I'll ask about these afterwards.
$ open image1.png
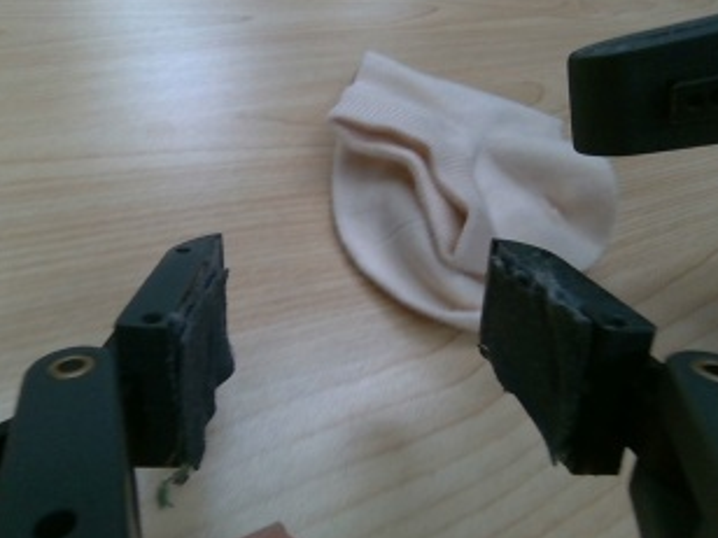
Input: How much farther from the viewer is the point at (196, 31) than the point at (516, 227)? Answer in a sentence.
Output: The extra depth of the point at (196, 31) over the point at (516, 227) is 3.7 cm.
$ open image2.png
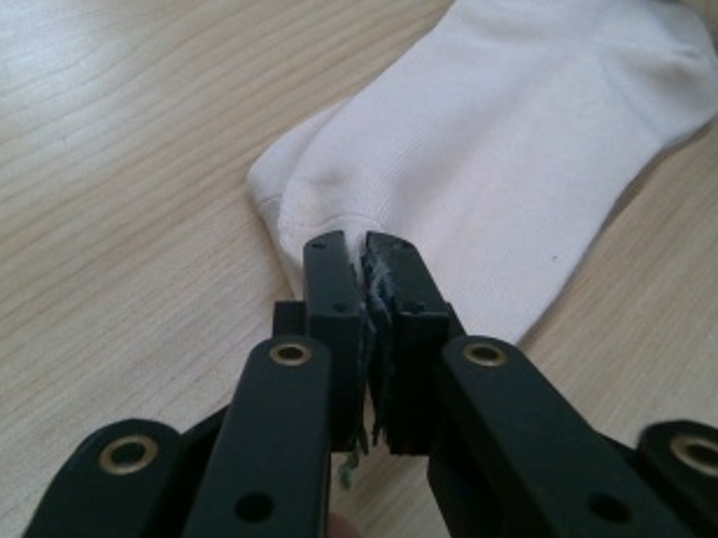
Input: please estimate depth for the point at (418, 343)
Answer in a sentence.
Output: The point at (418, 343) lies at roughly 8.0 cm from the camera.
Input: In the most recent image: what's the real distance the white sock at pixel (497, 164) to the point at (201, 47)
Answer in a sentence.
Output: The Euclidean distance from the white sock at pixel (497, 164) to the point at (201, 47) measures 10.7 cm.
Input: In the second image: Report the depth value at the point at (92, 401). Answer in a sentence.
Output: The range from the camera to the point at (92, 401) is 10.7 cm.
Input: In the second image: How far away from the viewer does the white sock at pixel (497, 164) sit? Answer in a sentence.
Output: The distance between the camera and the white sock at pixel (497, 164) comes out to 15.2 cm.
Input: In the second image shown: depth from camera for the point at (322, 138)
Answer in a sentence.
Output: From the lens, the point at (322, 138) is about 13.2 cm away.
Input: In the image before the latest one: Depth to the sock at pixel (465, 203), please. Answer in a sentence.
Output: Looking through the camera, the sock at pixel (465, 203) is about 13.9 cm away.
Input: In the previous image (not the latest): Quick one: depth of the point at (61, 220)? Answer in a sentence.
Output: The point at (61, 220) appears at a camera distance of 12.7 cm.
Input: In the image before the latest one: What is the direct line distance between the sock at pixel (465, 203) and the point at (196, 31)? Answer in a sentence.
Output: Measured in 3D, the distance from the sock at pixel (465, 203) to the point at (196, 31) is 12.8 cm.
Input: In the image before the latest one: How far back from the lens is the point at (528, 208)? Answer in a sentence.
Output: As far as I can tell, the point at (528, 208) is 15.8 cm from the camera.
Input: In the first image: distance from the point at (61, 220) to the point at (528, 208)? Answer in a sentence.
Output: Going straight from the point at (61, 220) to the point at (528, 208) covers 13.3 cm.
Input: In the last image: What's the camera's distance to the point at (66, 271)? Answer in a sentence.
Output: From the lens, the point at (66, 271) is about 12.0 cm away.
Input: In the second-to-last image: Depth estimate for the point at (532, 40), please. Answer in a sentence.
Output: The point at (532, 40) lies at roughly 25.7 cm from the camera.
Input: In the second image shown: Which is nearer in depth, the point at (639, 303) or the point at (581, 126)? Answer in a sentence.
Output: When the point at (639, 303) and the point at (581, 126) are compared by distance to the camera, the closer is the point at (639, 303).
